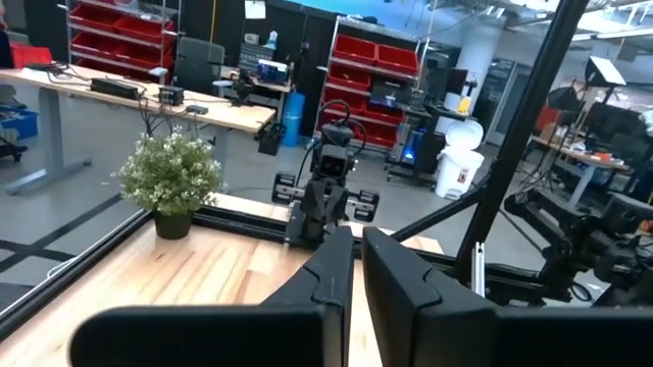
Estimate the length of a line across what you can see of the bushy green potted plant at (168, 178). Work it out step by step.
Real span ~ 16.0 cm
Opposite edges: (146, 209), (197, 139)
Span in the image = sqrt((197 - 146)**2 + (209 - 139)**2) = 87 px
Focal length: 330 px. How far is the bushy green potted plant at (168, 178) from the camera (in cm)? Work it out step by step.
Depth = focal length * real span / span in the image = 330 * 16.0 / 87 = 60.7 cm
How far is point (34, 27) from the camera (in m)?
4.309
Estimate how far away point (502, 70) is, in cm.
458.0
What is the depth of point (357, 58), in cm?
432.4
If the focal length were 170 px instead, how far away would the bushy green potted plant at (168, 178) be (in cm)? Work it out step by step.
Depth = focal length * real span / span in the image = 170 * 16.0 / 87 = 31.3 cm
